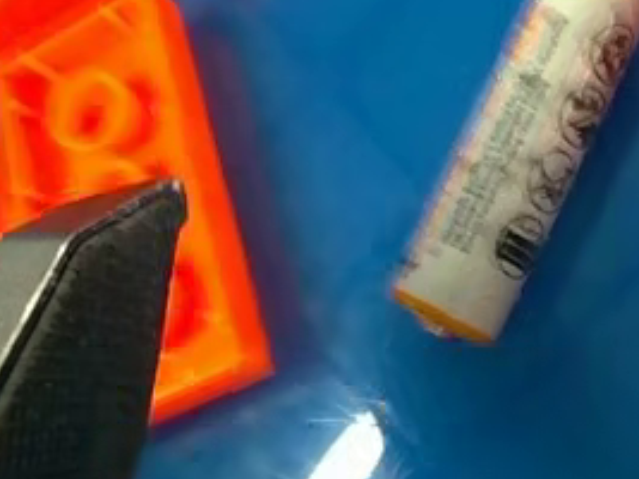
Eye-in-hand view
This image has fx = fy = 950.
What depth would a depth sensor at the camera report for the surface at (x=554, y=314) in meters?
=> 0.119
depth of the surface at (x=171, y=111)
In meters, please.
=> 0.137
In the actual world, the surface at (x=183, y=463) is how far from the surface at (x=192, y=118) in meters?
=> 0.049
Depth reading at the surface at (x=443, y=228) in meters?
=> 0.117
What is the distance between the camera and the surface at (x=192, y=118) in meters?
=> 0.139
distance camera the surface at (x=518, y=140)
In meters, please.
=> 0.114
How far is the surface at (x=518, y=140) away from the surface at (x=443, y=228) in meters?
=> 0.014
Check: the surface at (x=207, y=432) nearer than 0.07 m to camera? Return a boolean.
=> False
